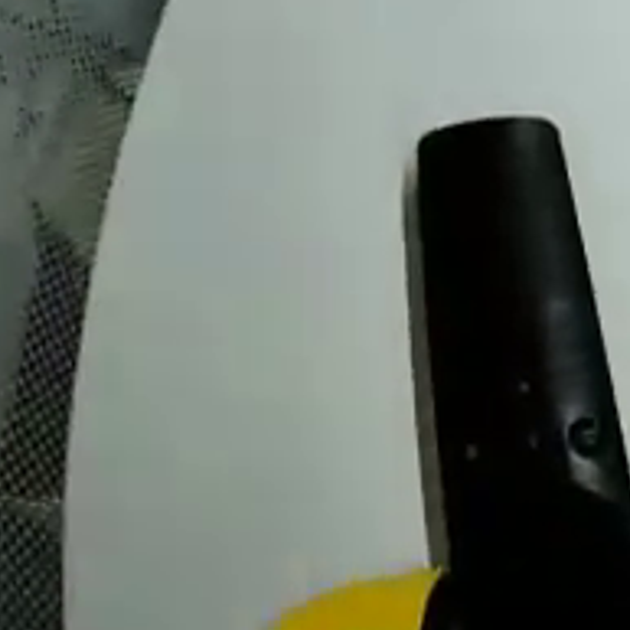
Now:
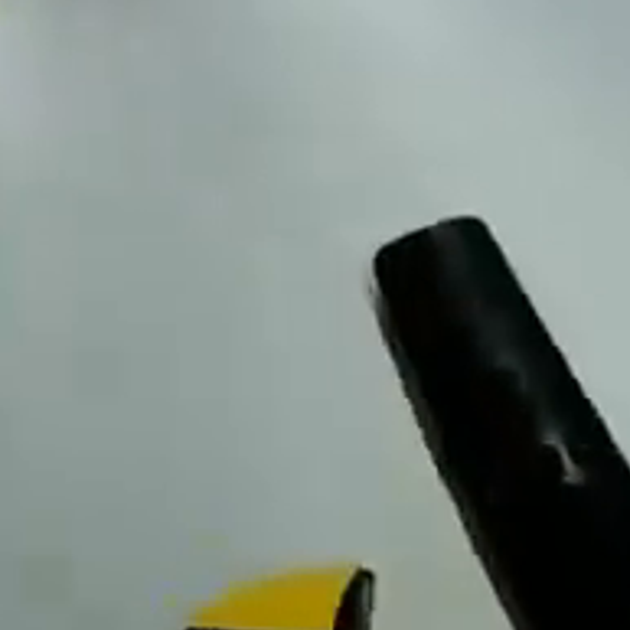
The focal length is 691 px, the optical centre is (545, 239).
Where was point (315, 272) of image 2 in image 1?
out of view
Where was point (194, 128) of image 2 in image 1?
out of view
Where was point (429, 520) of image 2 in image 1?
out of view
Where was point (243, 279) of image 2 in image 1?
out of view
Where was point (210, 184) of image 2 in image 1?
out of view
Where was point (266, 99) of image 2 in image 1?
out of view
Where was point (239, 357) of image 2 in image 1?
out of view
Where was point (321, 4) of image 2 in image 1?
out of view
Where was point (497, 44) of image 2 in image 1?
out of view
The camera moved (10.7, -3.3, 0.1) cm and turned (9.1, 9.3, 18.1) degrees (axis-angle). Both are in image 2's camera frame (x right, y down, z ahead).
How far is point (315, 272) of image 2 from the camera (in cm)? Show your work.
In image 1: out of view, so can't triangulate
Depth by eye: about 21.9 cm
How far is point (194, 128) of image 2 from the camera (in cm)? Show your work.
In image 1: out of view, so can't triangulate
Depth by eye: about 27.3 cm
